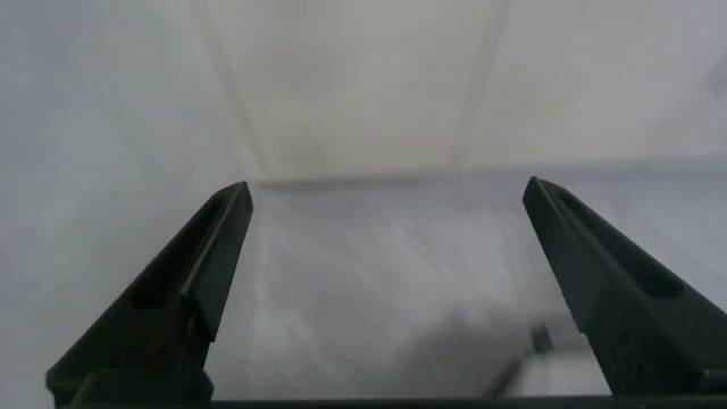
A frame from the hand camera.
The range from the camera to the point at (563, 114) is 65.0 centimeters.
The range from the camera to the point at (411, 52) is 53.7 centimeters.
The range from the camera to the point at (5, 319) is 24.0 centimeters.
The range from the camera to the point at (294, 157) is 73.4 centimeters.
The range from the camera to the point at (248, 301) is 76.3 centimeters.
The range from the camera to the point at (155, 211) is 42.0 centimeters.
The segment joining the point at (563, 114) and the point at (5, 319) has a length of 76.6 centimeters.
